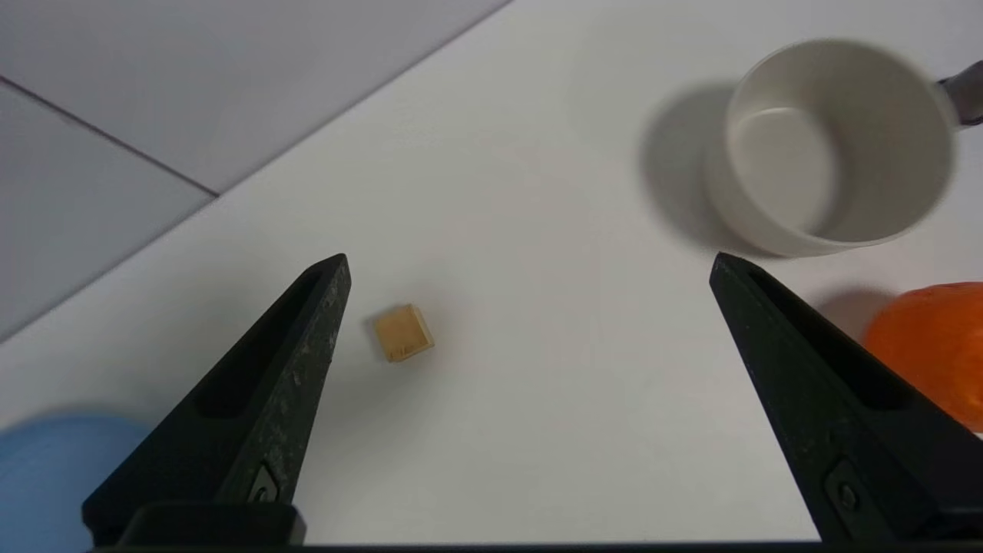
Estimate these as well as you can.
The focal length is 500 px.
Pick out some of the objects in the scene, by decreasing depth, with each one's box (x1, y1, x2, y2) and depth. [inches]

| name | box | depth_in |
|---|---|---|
| white cup | [705, 40, 959, 257] | 12.1 |
| blue plate | [0, 415, 150, 553] | 11.8 |
| small wooden cube | [374, 304, 434, 363] | 11.1 |
| orange plastic object | [864, 283, 983, 432] | 8.9 |

